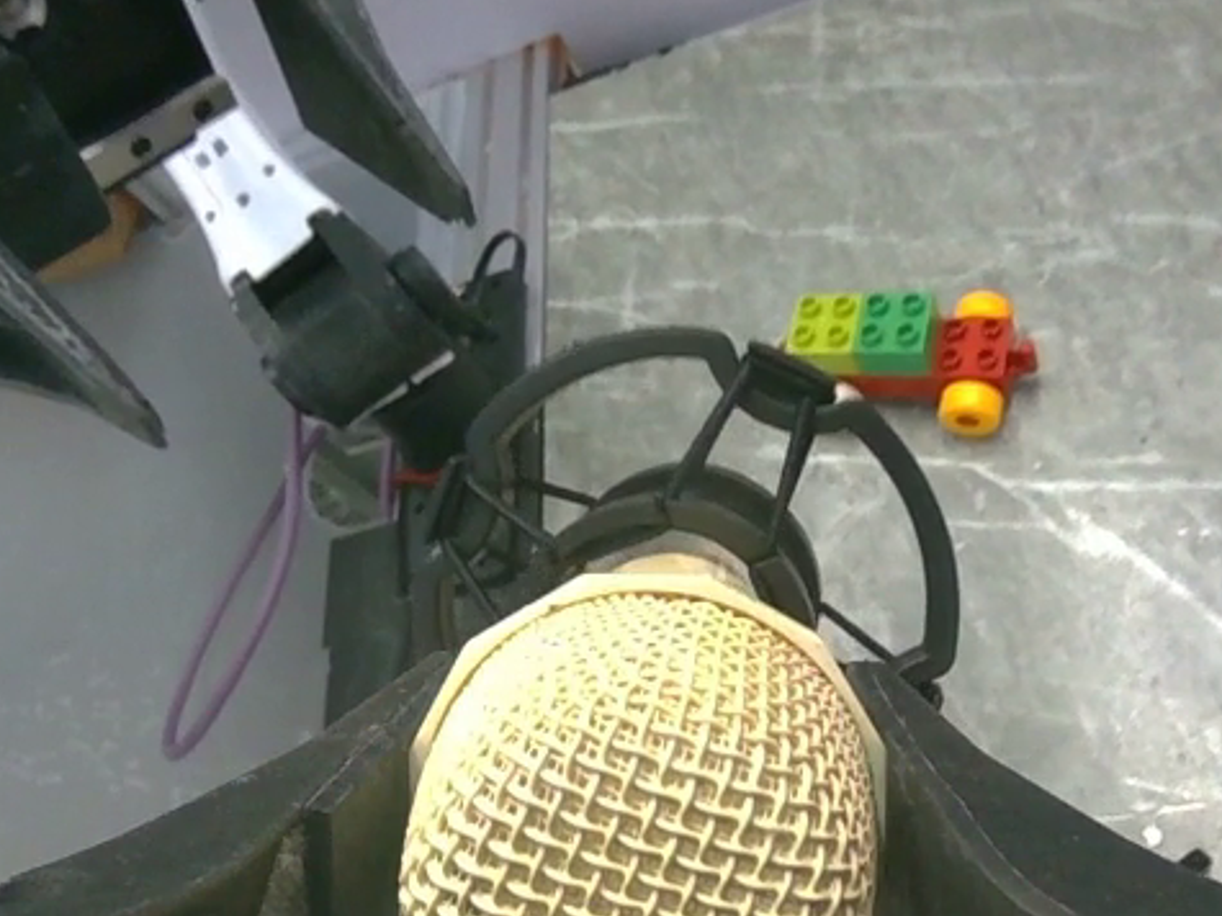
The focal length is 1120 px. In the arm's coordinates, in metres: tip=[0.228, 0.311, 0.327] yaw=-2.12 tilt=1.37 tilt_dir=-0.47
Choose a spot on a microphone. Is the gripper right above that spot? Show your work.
Microphone: pixel (644, 822)
Where the gripper would land: (656, 685)
Offset right in the picture ≈ 0.009 m
Offset up in the picture ≈ -0.024 m
Picture right, in the arm's axes = (cos(yaw), sin(yaw)) = (cos(-2.12), sin(-2.12)) = (-0.522, -0.853)
Picture up, in the arm's axes = (-sin(yaw), cos(yaw)) = (0.853, -0.522)
Move = offset right × picture right + offset up × picture up = 0.009 × (-0.522, -0.853) + (-0.024) × (0.853, -0.522) = (-0.025, 0.005) m
Target = tip + move = (0.228, 0.311) + (-0.025, 0.005) = (0.203, 0.316) m
Distance to move = √((-0.025)² + 0.005²) = 0.025 m
Lined up (within 0.02 m)? 0.025 ≥ 0.02, so no
